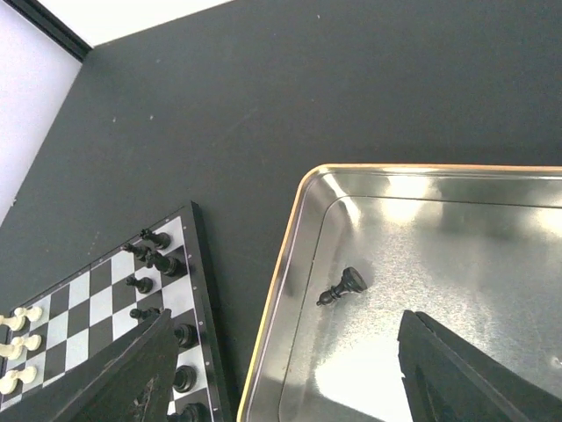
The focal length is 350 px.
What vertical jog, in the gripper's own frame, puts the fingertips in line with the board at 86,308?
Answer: Down by 17.0cm
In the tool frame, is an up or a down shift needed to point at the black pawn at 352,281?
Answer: Down
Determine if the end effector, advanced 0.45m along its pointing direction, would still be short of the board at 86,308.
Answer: No
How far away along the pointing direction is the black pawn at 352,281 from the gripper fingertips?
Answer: 12.0cm
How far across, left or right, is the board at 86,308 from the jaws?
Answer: Left by 20.3cm
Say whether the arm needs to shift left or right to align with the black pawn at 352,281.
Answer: Right
